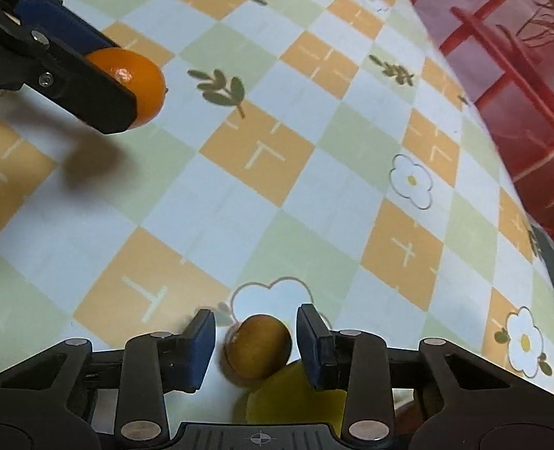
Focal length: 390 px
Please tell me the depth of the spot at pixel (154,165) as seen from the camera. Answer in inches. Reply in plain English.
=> From the viewpoint of this photo, the spot at pixel (154,165) is 7.7 inches away.
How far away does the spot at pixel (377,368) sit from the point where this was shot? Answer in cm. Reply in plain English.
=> Seen from the camera, the spot at pixel (377,368) lies at a depth of 8.0 centimetres.
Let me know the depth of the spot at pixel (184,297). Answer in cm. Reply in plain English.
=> In camera coordinates, the spot at pixel (184,297) has a depth of 17.2 centimetres.
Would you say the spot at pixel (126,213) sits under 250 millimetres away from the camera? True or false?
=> True
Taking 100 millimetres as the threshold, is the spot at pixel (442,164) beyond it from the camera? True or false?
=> True
